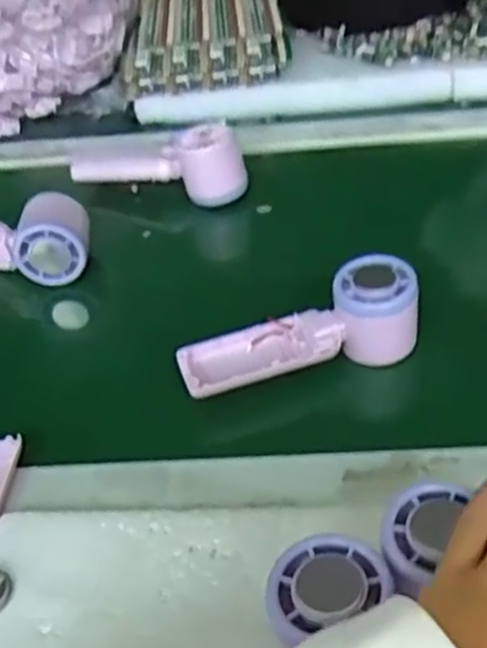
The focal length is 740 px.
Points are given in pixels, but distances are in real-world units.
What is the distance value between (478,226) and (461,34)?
20.5 cm

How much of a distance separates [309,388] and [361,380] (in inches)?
1.63

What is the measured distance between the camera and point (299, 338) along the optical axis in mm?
510

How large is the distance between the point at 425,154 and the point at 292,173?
15.0cm

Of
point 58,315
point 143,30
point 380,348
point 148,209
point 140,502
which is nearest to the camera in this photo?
point 140,502

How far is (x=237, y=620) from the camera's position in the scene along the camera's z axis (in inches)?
14.21

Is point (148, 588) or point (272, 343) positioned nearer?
point (148, 588)

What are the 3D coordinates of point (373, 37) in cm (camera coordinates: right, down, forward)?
(13.8, -30.0, 80.7)

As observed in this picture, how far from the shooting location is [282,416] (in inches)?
21.21

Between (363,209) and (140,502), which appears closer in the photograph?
(140,502)

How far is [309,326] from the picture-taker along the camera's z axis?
0.514m

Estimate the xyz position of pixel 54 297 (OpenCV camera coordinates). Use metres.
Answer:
(-0.156, -0.021, 0.635)

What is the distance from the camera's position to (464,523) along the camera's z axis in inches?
12.26

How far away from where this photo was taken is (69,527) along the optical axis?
1.359 ft

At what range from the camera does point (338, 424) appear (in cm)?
55.4

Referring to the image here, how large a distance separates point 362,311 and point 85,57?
50.2cm

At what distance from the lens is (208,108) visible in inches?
31.78

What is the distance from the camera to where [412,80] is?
2.549ft

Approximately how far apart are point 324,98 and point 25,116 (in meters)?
0.328

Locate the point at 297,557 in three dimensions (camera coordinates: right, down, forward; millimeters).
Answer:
(24, 105, 324)

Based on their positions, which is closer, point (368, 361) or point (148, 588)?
point (148, 588)

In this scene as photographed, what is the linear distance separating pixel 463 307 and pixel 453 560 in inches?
25.01

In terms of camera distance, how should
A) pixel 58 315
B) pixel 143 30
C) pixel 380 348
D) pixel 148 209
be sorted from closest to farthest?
pixel 380 348 < pixel 58 315 < pixel 148 209 < pixel 143 30
